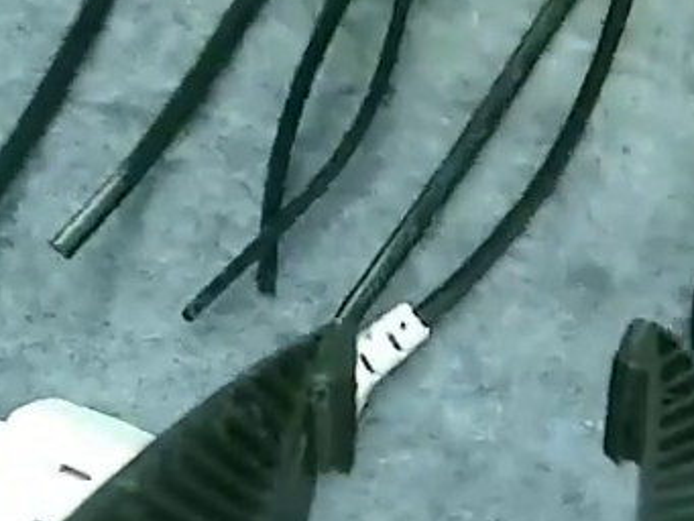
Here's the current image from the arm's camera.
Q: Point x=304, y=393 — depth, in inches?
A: 4.5
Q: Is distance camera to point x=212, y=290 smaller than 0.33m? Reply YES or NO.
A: YES.
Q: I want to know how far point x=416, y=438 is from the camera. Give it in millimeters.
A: 202
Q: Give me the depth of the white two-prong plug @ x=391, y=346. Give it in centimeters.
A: 19.3
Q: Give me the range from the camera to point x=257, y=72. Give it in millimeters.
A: 195
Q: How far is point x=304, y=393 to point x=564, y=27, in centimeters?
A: 10.7
